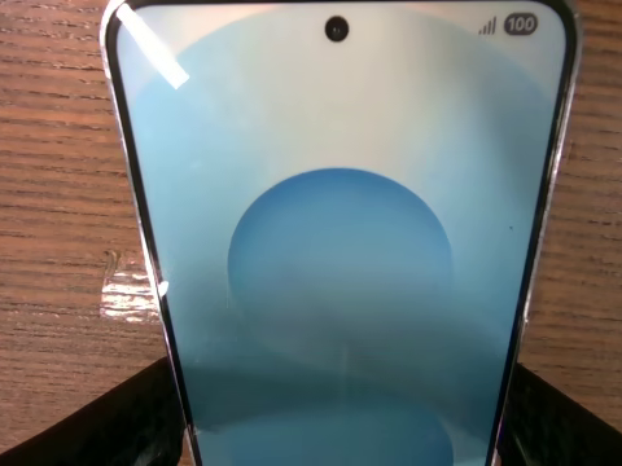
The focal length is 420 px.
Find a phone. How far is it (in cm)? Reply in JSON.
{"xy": [341, 127], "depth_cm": 6.6}
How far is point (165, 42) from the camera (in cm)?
6.1
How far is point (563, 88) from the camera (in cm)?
6.3
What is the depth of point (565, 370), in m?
0.097
